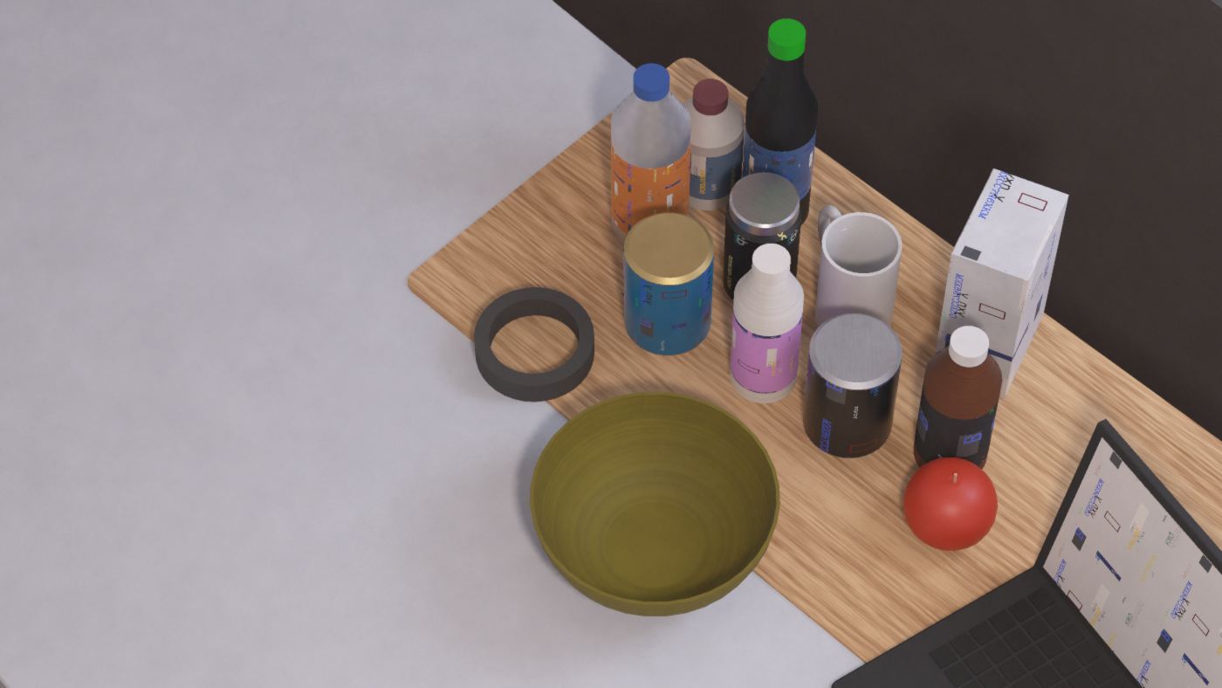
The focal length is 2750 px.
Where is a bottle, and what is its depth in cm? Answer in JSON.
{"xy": [783, 113], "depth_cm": 226.7}
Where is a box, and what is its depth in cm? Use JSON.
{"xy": [1004, 268], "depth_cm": 216.1}
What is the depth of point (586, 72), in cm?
250.1
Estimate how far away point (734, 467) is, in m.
2.21
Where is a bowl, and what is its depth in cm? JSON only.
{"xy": [655, 503], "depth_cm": 223.2}
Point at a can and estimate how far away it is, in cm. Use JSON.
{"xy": [851, 385], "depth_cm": 217.1}
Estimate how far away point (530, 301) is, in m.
2.33
